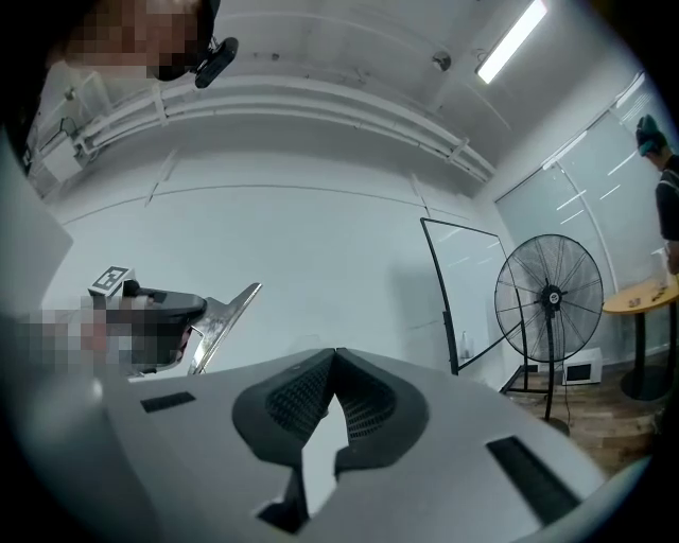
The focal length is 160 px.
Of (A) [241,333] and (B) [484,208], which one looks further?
(B) [484,208]

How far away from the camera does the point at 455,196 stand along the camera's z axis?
6.109ft

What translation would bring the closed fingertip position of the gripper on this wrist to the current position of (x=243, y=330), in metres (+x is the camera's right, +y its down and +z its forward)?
(-0.489, 0.263, 0.609)

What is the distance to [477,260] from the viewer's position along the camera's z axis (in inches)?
39.69

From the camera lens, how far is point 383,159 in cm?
158.1

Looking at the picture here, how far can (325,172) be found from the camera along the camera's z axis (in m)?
1.228

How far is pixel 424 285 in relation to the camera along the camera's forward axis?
3.783 ft

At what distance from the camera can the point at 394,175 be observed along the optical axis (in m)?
1.530

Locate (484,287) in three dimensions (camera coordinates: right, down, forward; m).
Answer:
(1.040, 0.141, 0.931)

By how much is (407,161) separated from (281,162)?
5.120ft

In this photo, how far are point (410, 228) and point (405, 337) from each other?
2.952 feet

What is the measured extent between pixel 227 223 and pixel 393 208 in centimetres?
129.4

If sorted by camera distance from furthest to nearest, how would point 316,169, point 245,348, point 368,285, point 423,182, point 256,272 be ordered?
point 423,182
point 316,169
point 368,285
point 256,272
point 245,348

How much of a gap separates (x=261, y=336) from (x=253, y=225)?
0.658 m

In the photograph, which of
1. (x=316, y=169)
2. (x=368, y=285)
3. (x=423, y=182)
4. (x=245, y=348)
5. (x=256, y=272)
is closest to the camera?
(x=245, y=348)

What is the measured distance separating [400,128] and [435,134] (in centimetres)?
42.9

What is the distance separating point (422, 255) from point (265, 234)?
1.199 metres

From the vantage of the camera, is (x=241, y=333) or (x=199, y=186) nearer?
(x=241, y=333)

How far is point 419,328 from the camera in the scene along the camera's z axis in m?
1.016

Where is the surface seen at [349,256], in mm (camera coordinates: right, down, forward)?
(58, -82, 1050)

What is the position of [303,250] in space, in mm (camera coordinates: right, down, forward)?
(-226, -109, 964)

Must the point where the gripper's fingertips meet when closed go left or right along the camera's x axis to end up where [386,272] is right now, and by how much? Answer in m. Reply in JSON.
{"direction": "right", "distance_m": 0.326}

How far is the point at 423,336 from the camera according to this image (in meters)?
1.004

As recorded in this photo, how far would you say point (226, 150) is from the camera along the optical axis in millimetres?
999

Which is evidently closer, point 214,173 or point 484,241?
point 214,173

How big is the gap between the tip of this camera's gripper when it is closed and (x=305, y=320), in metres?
0.784

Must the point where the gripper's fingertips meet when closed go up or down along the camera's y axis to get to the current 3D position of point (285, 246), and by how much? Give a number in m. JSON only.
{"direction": "up", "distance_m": 0.186}
